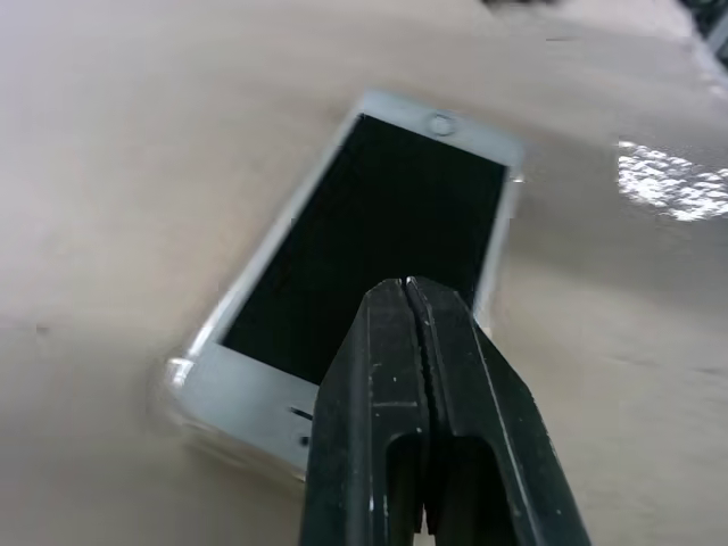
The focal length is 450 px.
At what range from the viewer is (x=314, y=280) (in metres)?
0.110

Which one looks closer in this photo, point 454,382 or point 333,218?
point 454,382

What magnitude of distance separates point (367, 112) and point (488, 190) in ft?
0.164

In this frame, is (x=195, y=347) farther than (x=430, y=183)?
No

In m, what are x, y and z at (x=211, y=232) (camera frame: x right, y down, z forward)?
(-0.041, -0.011, 0.119)

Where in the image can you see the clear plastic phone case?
[182,394]

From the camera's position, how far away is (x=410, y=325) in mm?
73

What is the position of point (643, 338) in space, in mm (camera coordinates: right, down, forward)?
(76, 17, 121)

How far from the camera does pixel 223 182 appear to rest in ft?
0.430

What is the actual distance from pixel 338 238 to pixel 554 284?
62 millimetres

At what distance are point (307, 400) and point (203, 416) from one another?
0.021m

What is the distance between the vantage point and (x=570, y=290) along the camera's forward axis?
0.126 metres

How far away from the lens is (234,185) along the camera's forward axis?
0.130 m

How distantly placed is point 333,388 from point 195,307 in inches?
2.06

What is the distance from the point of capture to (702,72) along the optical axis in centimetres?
23.5

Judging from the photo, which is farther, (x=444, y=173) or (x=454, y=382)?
(x=444, y=173)

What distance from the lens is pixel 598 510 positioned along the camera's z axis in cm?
9.0

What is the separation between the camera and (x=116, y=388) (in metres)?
0.093
